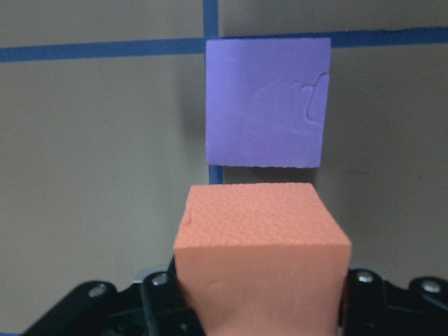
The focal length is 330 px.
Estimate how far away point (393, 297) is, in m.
0.10
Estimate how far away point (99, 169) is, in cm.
24.0
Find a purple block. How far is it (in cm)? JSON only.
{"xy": [268, 83], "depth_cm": 15.4}
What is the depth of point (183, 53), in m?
0.21
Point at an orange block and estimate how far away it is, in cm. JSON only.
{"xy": [262, 252], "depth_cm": 10.7}
